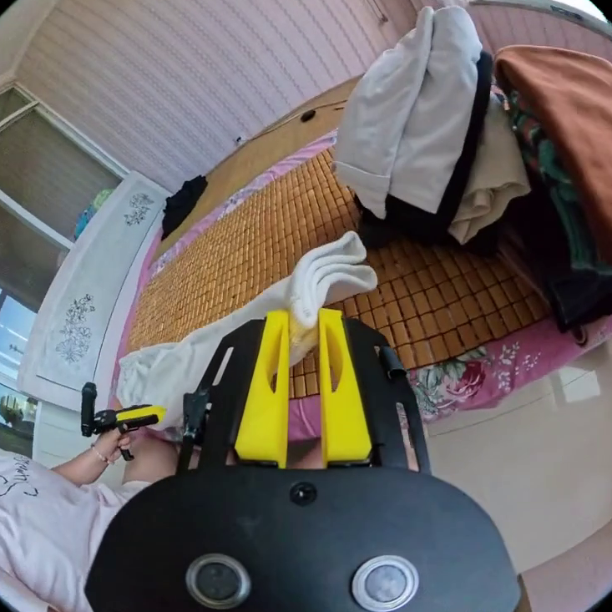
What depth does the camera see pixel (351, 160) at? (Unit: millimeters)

Roughly 378 millimeters from the viewpoint.

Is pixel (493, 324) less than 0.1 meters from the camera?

No

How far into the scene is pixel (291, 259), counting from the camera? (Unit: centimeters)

62.2 centimeters from the camera.

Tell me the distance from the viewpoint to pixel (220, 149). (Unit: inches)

Estimated at 57.2 inches.

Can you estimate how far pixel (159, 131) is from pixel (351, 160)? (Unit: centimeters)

Looks like 171.0 centimeters.

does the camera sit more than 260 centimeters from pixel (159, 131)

No

